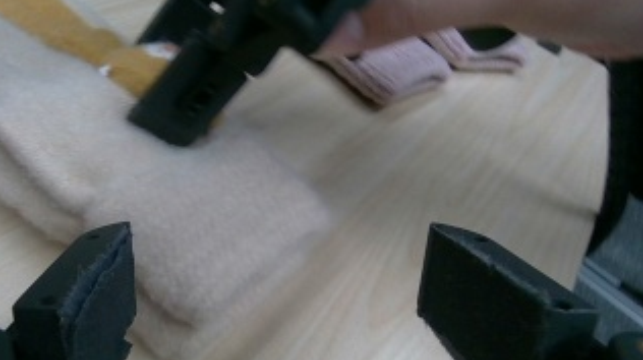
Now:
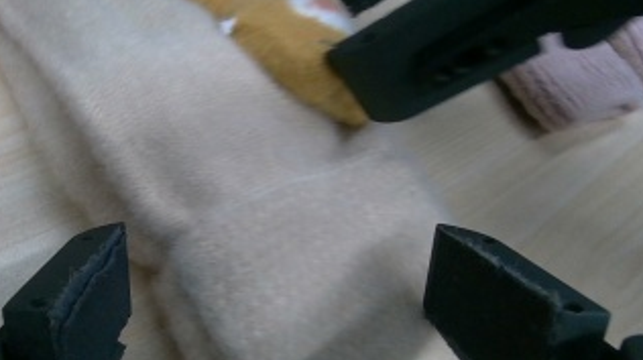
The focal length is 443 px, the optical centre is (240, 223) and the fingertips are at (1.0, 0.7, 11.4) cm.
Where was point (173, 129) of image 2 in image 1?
[74, 135]
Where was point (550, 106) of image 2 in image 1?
[376, 86]
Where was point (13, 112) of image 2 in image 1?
out of view
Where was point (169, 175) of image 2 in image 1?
[75, 166]
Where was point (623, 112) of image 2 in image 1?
[438, 83]
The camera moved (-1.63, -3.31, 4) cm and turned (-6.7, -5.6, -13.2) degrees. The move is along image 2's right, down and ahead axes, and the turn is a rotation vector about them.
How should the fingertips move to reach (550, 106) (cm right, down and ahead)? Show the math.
In image 1: (376, 86)
Lens distortion: small
Corrected for the turn = (376, 86) rotated by (6.7, 5.6, 13.2) degrees = (468, 64)
Shift in x = 468 - 550 = -82 px
Pixels from centre = 468 - 240 = 228 px
Depth = (focal length × move right - pixels from centre × move ahead) / shift = (443 × (-1.63) - 228 × 4) / (-82) = (-722.09 - 912) / (-82) = -1634.09 / (-82) = 19.9 cm
Right of the camera ≈ 14.1 cm
Down from the camera ≈ -5.3 cm
From the fingertips = (right, down, depth) - fingertips = (14.1, -5.3, 19.9) - (1.0, 0.7, 11.4) = (13.1, -6.0, 8.5) cm
Between the fingers? no
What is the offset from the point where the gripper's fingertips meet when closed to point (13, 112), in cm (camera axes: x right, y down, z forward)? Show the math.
In image 1: out of view, so can't triangulate
Depth by eye ≈ 13.5 cm
Right of the camera = (x - centre x) × depth / focal length = (13 - 240) × 13.5 / 443 = -6.9 cm
Down from the camera = (y - centre y) × depth / focal length = (112 - 223) × 13.5 / 443 = -3.4 cm
From the fingertips = (right, down, depth) - fingertips = (-6.9, -3.4, 13.5) - (1.0, 0.7, 11.4) = (-7.9, -4.1, 2.1) cm
Between the fingers? no
